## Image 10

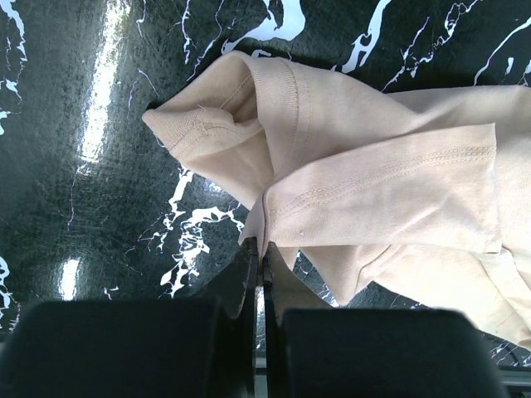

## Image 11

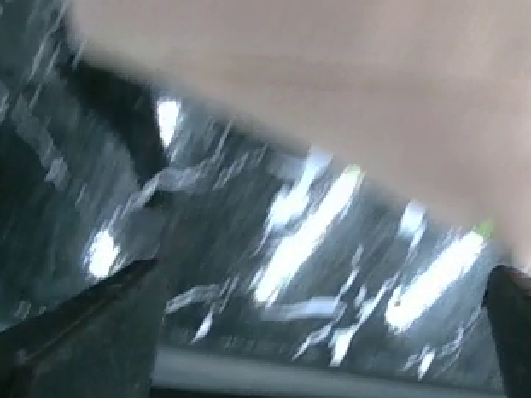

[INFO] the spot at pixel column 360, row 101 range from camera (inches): 5.3
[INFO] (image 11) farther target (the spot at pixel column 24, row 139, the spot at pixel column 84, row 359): spot at pixel column 24, row 139
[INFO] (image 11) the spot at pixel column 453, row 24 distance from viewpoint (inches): 4.8
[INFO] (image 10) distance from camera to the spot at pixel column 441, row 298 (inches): 13.7
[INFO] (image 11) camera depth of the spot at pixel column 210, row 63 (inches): 5.0
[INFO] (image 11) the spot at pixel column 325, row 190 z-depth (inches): 6.1
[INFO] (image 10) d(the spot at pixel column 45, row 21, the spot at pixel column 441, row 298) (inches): 15.8
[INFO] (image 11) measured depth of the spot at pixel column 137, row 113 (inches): 5.3
